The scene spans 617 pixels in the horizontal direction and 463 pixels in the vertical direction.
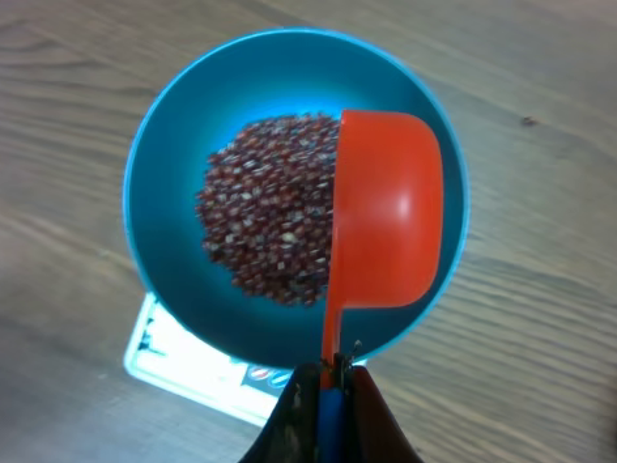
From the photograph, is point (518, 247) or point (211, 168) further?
point (518, 247)

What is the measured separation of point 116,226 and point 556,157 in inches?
12.81

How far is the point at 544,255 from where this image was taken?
300 mm

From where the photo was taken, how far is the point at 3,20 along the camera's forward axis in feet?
1.050

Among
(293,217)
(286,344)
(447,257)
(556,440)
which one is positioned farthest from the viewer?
(556,440)

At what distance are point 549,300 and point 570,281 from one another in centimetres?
2.1

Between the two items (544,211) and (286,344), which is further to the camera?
(544,211)

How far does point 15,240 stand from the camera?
31.8cm

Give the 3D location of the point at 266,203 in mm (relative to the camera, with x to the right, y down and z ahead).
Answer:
(-25, -17, 257)

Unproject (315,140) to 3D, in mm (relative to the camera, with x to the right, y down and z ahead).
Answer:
(5, -56, 260)

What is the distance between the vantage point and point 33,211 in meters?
0.317

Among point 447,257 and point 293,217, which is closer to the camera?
point 447,257

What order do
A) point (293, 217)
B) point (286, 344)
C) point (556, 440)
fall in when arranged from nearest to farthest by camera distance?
point (286, 344)
point (293, 217)
point (556, 440)

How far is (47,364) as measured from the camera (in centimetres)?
31.6

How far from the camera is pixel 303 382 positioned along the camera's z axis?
7.9 cm

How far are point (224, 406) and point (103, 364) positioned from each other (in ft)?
0.306

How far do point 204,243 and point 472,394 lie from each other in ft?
0.715

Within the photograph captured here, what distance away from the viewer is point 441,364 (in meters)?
0.303

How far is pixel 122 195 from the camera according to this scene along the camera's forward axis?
315 millimetres

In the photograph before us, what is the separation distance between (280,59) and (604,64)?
9.94 inches

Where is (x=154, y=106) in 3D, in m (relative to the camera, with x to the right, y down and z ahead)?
(-0.072, -0.059, 0.208)

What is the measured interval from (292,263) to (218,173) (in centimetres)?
7.0

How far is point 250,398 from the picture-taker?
0.293m
